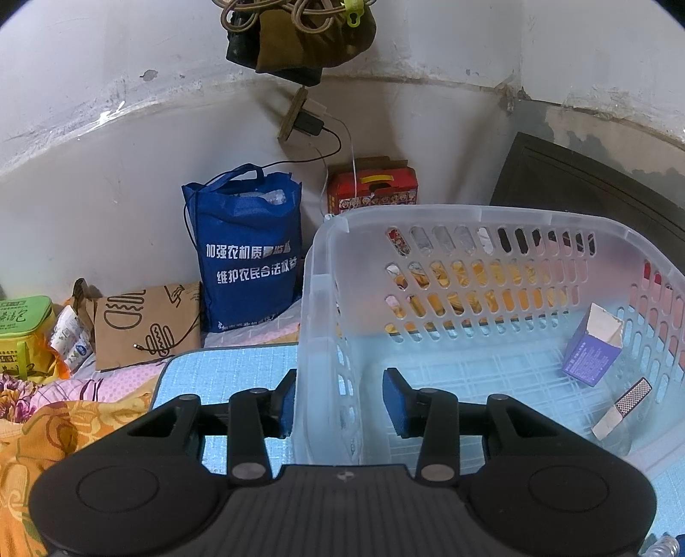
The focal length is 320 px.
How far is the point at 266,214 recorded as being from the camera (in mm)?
612

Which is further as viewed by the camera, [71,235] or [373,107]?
[373,107]

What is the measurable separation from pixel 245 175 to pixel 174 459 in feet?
2.359

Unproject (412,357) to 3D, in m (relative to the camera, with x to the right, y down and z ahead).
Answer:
(0.055, 0.041, 0.240)

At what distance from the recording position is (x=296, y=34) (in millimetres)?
365

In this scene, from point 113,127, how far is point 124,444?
2.375 feet

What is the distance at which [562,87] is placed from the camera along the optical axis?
0.673 meters

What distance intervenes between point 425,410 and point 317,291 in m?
0.072

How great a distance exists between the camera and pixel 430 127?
80.8cm

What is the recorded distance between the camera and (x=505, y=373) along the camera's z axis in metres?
0.220

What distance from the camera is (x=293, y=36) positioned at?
1.209ft

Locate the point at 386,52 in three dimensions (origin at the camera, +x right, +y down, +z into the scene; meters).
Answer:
(0.117, -0.651, 0.630)

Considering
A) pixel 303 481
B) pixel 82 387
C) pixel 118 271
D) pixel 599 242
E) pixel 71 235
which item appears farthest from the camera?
pixel 118 271

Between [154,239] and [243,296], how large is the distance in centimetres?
27.2

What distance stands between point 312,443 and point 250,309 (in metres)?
0.659

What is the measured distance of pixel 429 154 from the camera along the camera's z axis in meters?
0.864

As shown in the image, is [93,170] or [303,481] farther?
[93,170]

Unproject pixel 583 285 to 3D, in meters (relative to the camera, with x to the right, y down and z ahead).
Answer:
(0.215, -0.017, 0.224)

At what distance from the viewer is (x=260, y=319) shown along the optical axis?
744 millimetres

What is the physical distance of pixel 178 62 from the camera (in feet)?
1.501

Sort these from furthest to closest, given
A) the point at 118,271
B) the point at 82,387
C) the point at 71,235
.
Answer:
the point at 118,271 → the point at 71,235 → the point at 82,387

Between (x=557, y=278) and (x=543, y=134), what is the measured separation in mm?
984
